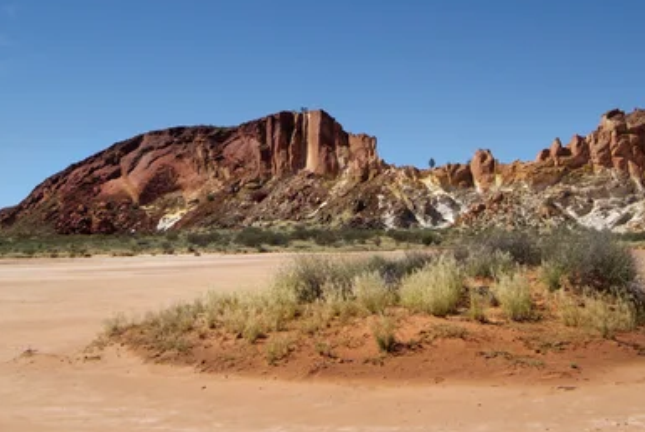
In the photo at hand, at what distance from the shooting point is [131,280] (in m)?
26.1

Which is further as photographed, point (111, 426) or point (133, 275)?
point (133, 275)

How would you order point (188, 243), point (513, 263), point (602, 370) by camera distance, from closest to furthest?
1. point (602, 370)
2. point (513, 263)
3. point (188, 243)

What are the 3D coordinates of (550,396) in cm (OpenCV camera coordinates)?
(240, 190, 785)

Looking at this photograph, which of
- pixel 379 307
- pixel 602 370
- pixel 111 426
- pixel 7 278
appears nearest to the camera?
pixel 111 426

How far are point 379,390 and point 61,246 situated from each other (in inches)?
2352

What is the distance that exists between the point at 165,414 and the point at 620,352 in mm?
5665

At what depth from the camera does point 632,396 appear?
7.69 meters

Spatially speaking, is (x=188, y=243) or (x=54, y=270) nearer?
(x=54, y=270)

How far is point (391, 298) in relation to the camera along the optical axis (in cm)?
1127

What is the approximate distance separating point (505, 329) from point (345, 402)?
9.96 ft

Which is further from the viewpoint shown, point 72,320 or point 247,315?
point 72,320

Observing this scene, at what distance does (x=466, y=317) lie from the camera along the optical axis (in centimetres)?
1053

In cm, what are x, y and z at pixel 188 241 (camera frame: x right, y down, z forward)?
(-1106, 214, 6363)

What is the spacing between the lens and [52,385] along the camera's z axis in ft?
31.0

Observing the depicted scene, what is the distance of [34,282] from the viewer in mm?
26415

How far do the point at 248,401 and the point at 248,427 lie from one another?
1.06 metres

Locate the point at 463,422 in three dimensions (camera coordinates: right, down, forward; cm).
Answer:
(132, 193, 703)

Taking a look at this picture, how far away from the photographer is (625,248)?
12131 mm

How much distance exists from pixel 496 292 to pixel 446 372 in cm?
247

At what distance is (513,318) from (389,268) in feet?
11.1

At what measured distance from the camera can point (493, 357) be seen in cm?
915

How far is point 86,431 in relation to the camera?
7.33m
